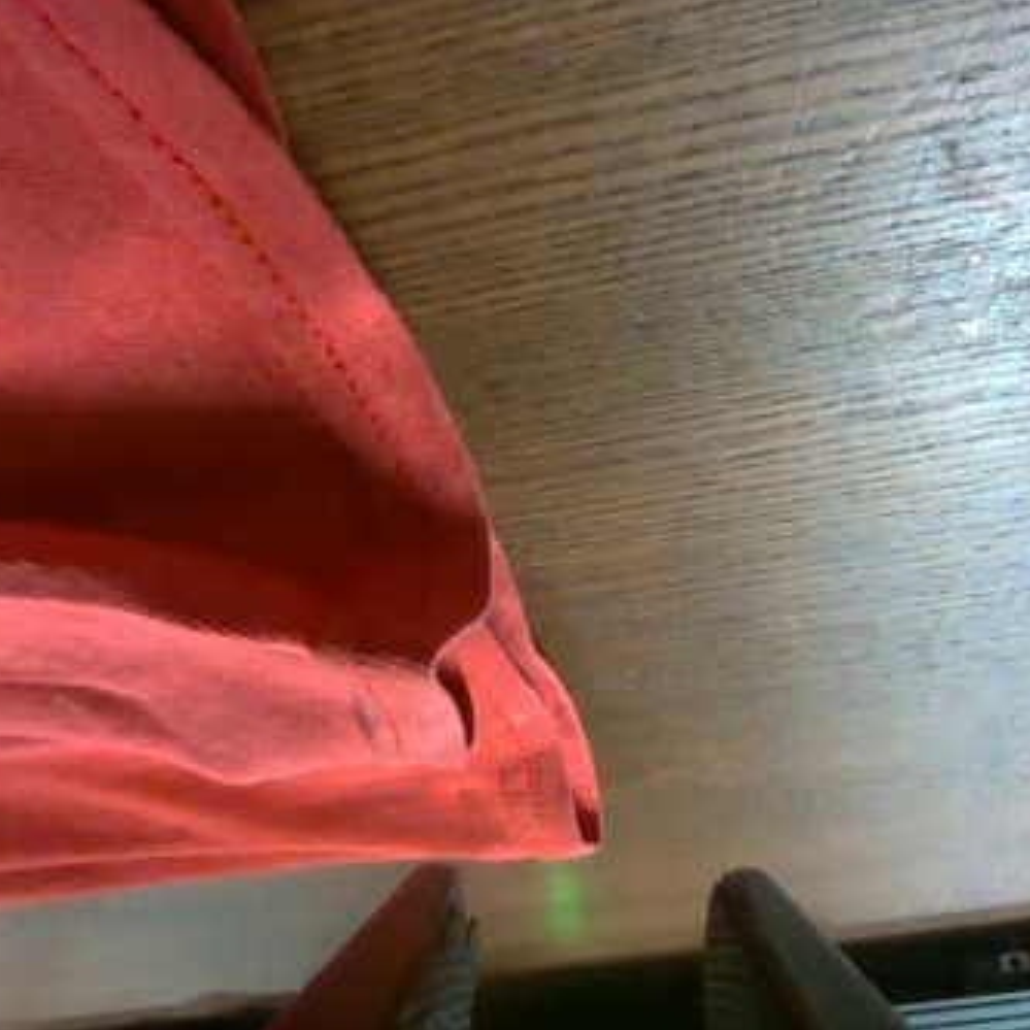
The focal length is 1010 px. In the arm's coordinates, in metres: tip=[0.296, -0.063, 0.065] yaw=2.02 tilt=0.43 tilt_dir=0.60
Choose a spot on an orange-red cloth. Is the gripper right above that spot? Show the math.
Orange-red cloth: at (69, 620)
Spot straight below the gripper: (552, 396)
Error right in the picture ≈ -0.074 m
Error up in the picture ≈ -0.027 m
Picture right, in the arm's axes = (cos(yaw), sin(yaw)) = (cos(2.02), sin(2.02)) = (-0.434, 0.901)
Picture up, in the arm's axes = (-sin(yaw), cos(yaw)) = (-0.901, -0.434)
Move = error right · picture right + error up · picture up = -0.074 · (-0.434, 0.901) + (-0.027) · (-0.901, -0.434) = (0.056, -0.055) m
New position = tip + move = (0.296, -0.063) + (0.056, -0.055) = (0.352, -0.118) m
Length of the move = √(0.056² + (-0.055)²) = 0.078 m
Lined up (within 0.02 m)? 0.078 ≥ 0.02, so no
